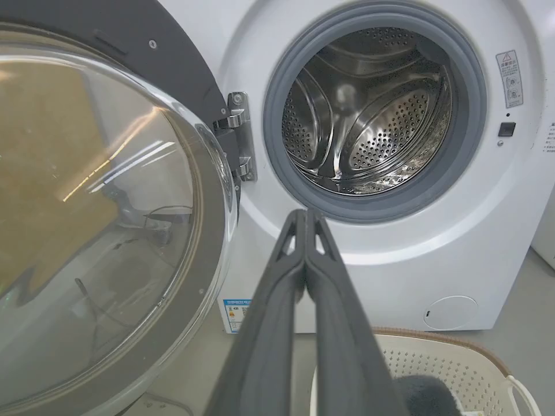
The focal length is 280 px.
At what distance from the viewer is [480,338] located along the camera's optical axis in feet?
1.953

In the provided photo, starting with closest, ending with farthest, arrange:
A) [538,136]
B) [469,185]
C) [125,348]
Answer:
[125,348], [538,136], [469,185]

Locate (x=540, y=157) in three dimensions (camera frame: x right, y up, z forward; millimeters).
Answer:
(402, 77, 378)

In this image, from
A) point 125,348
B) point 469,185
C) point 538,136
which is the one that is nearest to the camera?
point 125,348

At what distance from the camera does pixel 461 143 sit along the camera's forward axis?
41.1cm

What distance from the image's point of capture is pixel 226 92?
416mm

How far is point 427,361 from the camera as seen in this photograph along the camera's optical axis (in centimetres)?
47.4

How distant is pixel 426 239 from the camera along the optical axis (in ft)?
1.620

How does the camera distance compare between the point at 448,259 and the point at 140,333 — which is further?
the point at 448,259

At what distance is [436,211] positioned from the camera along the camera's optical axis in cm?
46.8

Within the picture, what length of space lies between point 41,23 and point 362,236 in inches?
18.88

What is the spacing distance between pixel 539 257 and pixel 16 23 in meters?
1.183

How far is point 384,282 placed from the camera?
0.536m

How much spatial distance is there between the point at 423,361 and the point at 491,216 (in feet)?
0.926

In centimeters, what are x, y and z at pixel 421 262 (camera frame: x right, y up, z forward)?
(26.7, -10.3, 50.3)

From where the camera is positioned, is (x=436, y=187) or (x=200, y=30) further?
(x=436, y=187)

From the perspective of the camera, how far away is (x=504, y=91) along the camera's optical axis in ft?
1.178

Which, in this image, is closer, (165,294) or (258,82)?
(165,294)

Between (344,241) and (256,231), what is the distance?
16.1 cm

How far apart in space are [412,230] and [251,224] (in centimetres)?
29.0

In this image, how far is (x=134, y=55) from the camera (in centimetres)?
26.4

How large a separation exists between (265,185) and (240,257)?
152 millimetres

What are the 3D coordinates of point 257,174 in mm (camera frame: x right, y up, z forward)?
(-34, 56, 475)
